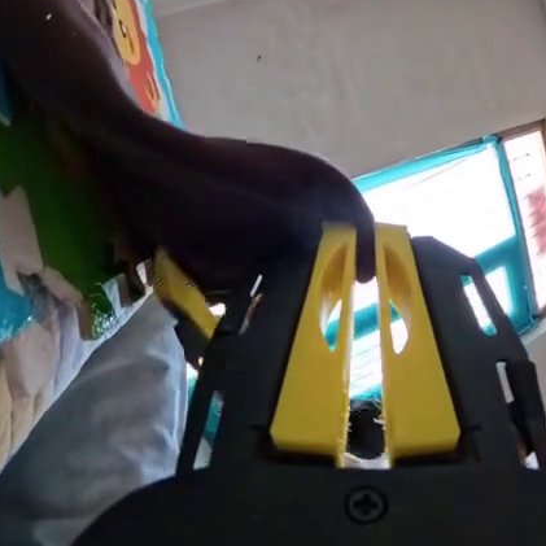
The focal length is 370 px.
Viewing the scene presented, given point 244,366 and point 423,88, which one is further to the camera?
point 423,88

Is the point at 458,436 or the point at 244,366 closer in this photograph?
the point at 458,436

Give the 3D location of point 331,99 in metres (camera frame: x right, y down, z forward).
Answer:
(0.283, -0.925, 1.803)

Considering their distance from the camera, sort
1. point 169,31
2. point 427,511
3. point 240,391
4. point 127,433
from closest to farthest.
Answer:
point 427,511, point 240,391, point 127,433, point 169,31

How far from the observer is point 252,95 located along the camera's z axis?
5.798ft

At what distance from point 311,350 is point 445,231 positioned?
101.20 inches

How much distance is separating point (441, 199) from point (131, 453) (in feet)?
7.980

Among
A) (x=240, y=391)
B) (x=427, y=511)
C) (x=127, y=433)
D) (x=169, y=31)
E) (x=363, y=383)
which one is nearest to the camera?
(x=427, y=511)

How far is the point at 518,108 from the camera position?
190.0 centimetres

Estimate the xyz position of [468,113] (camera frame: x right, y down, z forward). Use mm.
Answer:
(1178, -977, 1881)

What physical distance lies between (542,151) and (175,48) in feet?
8.994

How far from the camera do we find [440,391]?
0.221 ft

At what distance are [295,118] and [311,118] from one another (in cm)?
9.2

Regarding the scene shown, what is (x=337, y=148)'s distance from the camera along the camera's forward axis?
1879 mm

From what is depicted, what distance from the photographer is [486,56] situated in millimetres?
1777

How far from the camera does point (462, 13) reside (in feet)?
5.537

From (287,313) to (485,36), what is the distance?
8.489ft

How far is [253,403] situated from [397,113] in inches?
83.27

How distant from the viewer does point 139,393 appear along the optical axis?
452mm

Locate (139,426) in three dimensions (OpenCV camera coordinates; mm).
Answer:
(-172, 190, 438)

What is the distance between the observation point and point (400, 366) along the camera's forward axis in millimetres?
74

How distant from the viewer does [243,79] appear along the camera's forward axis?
5.725 feet

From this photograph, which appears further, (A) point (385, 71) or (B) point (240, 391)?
(A) point (385, 71)
